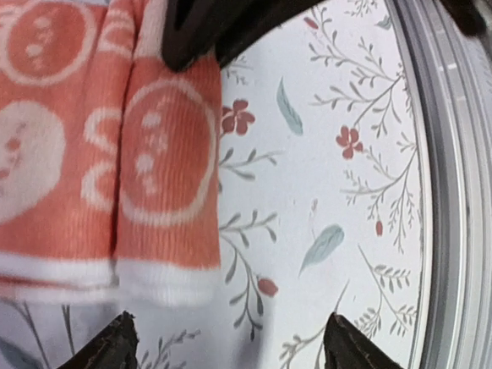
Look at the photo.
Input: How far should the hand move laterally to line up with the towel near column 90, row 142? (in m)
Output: 0.048 metres left
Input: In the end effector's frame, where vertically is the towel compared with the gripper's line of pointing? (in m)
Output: 0.062 metres up
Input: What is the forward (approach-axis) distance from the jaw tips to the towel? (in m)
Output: 0.024 metres
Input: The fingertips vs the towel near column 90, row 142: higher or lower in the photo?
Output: lower
